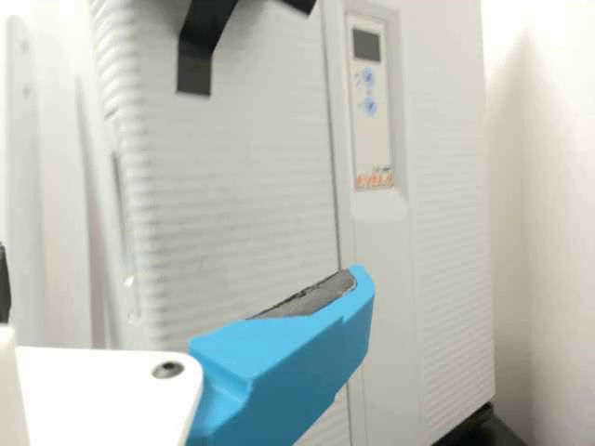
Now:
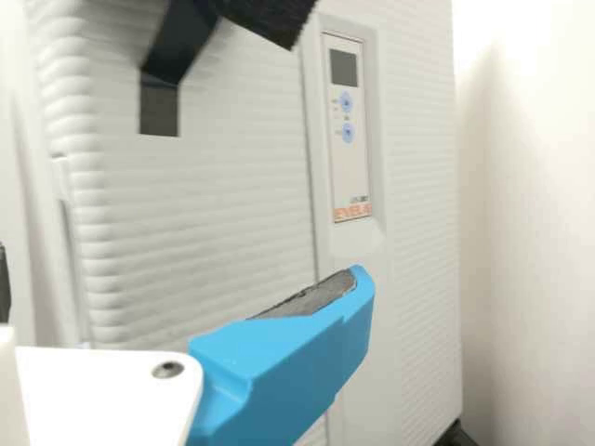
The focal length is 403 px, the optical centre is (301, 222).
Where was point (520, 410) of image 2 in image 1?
[556, 399]
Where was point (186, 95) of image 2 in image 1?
[218, 61]
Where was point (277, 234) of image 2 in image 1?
[300, 195]
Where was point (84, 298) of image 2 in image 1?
[130, 242]
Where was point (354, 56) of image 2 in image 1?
[377, 35]
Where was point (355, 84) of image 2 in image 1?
[378, 61]
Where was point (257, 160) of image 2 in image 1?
[282, 125]
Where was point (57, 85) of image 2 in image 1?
[110, 52]
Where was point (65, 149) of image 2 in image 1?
[115, 105]
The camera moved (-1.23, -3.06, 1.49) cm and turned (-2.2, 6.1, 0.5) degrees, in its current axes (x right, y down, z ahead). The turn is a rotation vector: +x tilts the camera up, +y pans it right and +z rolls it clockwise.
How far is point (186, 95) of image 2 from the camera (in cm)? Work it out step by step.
Match in image 1: (218, 61)
Lens distortion: small
With the camera's turn undone = (218, 61) rotated by (2.2, -6.1, -0.5) degrees = (169, 39)
Parallax in y = 39 − 95 = -56 px
Pixels from centre = 39 − 222 = -183 px
Depth = (focal length × move down − pixels from centre × move ahead) ÷ parallax = (403 × (-3.06) − (-183) × 1.49) ÷ (-56) = (-1233.18 − (-272.67)) ÷ (-56) = -960.51 ÷ (-56) = 17.2 cm
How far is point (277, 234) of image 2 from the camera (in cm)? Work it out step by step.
Match in image 1: (300, 195)
Lens distortion: small
With the camera's turn undone = (300, 195) rotated by (2.2, -6.1, -0.5) degrees = (257, 179)
Parallax in y = 179 − 234 = -55 px
Pixels from centre = 179 − 222 = -43 px
Depth = (focal length × move down − pixels from centre × move ahead) ÷ parallax = (403 × (-3.06) − (-43) × 1.49) ÷ (-55) = (-1233.18 − (-64.07)) ÷ (-55) = -1169.11 ÷ (-55) = 21.3 cm
